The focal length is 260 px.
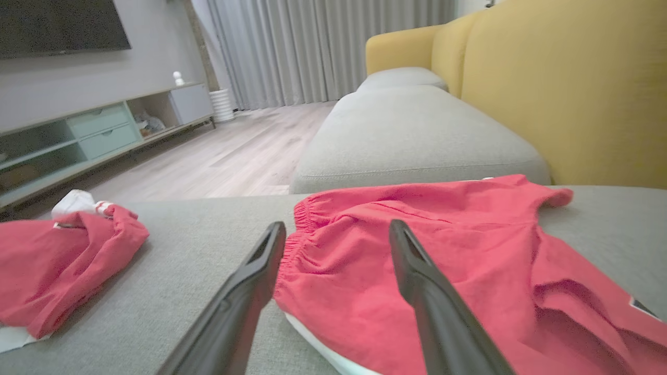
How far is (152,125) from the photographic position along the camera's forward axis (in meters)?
2.302

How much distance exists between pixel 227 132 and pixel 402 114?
234.2 cm

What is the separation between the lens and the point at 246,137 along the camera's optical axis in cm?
234.5

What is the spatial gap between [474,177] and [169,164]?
2.110 meters

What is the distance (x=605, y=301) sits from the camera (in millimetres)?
146

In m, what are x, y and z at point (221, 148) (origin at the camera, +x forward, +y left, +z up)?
(2.103, 0.921, 0.492)

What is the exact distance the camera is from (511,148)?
0.523 m

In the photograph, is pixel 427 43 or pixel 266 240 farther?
pixel 427 43

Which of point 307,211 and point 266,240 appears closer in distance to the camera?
point 266,240

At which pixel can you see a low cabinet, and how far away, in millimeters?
[104,130], 1772 millimeters

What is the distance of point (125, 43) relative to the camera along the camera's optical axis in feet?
6.968

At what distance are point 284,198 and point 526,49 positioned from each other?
0.740m

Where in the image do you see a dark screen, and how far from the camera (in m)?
(62, 23), 1.657 m

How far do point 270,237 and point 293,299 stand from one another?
88mm

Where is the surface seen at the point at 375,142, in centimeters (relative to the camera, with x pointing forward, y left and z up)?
(60.6, -9.9, 15.6)

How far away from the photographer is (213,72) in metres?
2.973

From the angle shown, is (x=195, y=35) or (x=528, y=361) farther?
(x=195, y=35)

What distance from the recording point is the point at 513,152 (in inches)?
20.29

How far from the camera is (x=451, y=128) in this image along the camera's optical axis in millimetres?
615
